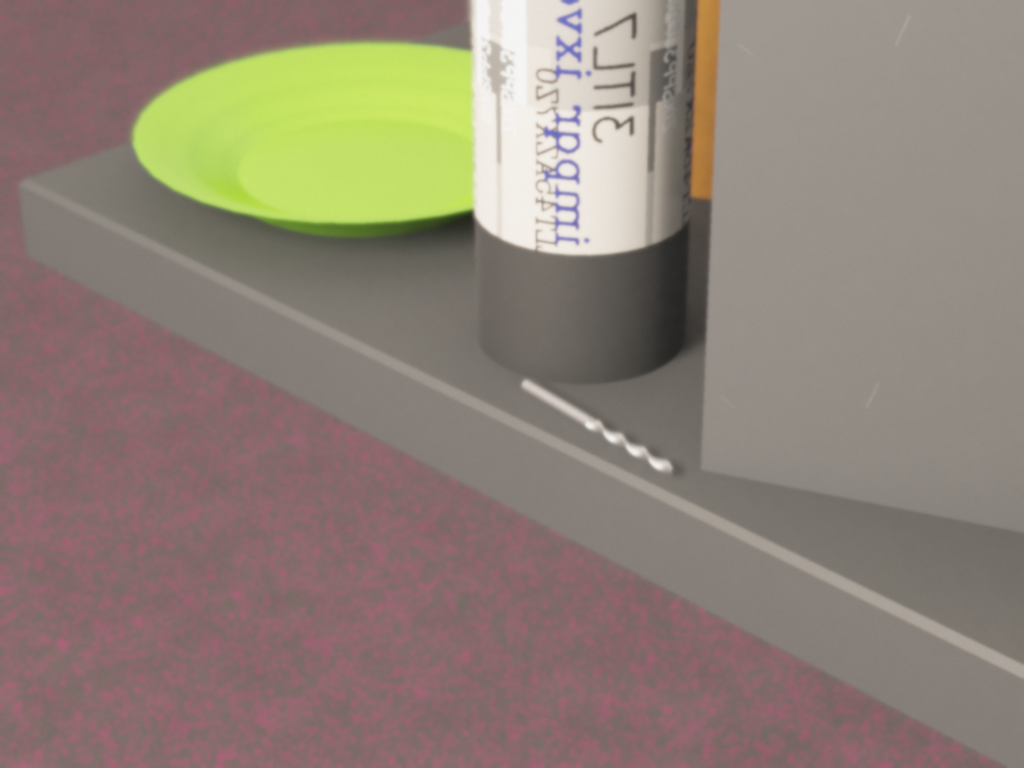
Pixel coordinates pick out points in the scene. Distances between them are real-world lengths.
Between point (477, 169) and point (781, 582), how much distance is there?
0.146 meters

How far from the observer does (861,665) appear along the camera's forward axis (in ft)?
1.865

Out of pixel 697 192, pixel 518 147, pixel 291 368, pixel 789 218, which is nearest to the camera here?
pixel 789 218

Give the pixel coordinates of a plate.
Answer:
(323, 138)

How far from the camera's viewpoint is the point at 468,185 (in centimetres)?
75.5

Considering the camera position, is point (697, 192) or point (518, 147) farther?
point (697, 192)

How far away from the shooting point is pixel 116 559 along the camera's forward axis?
2279 mm

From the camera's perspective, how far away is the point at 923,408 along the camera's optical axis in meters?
0.576

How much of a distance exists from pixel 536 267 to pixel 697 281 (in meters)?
0.085

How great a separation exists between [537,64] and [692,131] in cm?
5.5

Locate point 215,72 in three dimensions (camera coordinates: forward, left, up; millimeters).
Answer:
(801, 101, 106)

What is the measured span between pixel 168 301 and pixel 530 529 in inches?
63.22

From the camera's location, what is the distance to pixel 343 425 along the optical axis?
2.503m

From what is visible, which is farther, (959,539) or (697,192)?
(697,192)

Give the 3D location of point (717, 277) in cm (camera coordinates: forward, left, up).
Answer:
(58.0, -5.1, 2.6)

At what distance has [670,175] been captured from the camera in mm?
629

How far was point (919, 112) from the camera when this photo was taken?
0.541 m

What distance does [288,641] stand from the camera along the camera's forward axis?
2.159 meters
